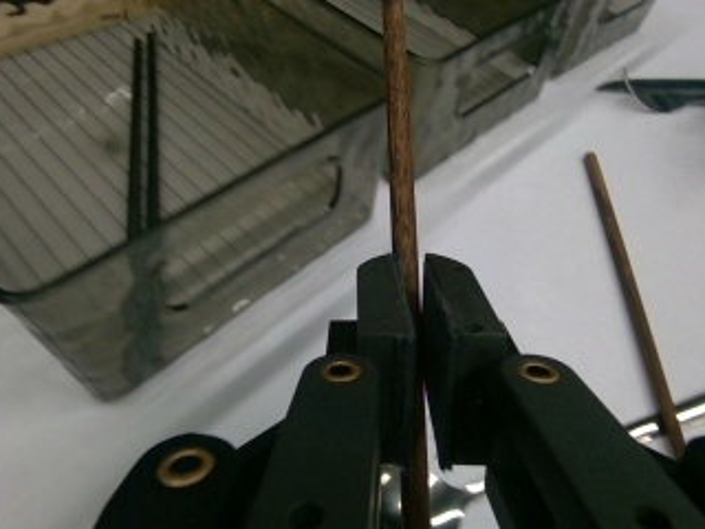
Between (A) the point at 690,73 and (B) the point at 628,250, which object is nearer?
(B) the point at 628,250

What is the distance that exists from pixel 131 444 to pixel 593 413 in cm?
17.0

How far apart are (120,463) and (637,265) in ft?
0.847

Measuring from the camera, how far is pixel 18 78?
288mm

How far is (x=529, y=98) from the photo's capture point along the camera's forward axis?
1.039 ft

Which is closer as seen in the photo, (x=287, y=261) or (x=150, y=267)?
(x=150, y=267)

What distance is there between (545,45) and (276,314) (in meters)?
0.222

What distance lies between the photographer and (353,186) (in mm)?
212

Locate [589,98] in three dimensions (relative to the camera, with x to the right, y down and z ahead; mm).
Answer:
(171, -120, 338)

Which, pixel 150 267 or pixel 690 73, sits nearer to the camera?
pixel 150 267

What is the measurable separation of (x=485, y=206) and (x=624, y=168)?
0.347 feet

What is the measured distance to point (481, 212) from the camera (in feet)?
0.861

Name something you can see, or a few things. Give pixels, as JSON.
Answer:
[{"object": "brown chopstick", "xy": [399, 142]}]

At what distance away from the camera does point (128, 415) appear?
0.604 ft

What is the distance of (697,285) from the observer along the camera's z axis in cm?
24.5

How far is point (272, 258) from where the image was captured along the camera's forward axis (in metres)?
0.199

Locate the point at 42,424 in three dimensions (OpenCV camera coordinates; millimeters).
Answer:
(-114, 59, 179)

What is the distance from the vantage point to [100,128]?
0.883 ft
